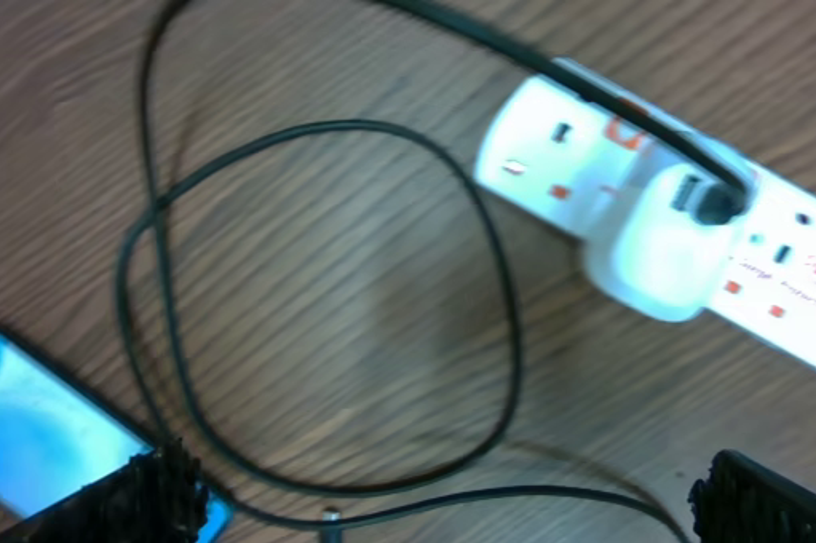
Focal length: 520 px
(1) If a line-scan sensor read this frame column by column starting from the left edge, which would it capture first, the phone or the black plug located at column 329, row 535?
Solution: the phone
(2) Would turning the camera left reduce the error in centring the phone?
Solution: yes
